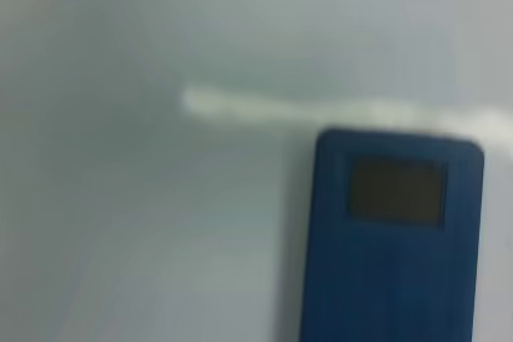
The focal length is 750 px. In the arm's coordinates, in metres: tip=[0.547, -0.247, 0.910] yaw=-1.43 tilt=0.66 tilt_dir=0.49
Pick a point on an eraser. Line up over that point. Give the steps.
Eraser: pixel (390, 276)
Where the gripper would land: (309, 296)
Error right in the picture ≈ 0.026 m
Error up in the picture ≈ 0.007 m
Picture right, in the arm's axes = (cos(yaw), sin(yaw)) = (cos(-1.43), sin(-1.43)) = (0.140, -0.990)
Picture up, in the arm's axes = (-sin(yaw), cos(yaw)) = (0.990, 0.140)
Move = error right × picture right + error up × picture up = 0.026 × (0.140, -0.990) + 0.007 × (0.990, 0.140) = (0.011, -0.025) m
Goal = tip + move = (0.547, -0.247) + (0.011, -0.025) = (0.558, -0.272) m
Length of the move = √(0.011² + (-0.025)²) = 0.027 m
Already lined up (within 0.02 m)? 0.027 ≥ 0.02, so no
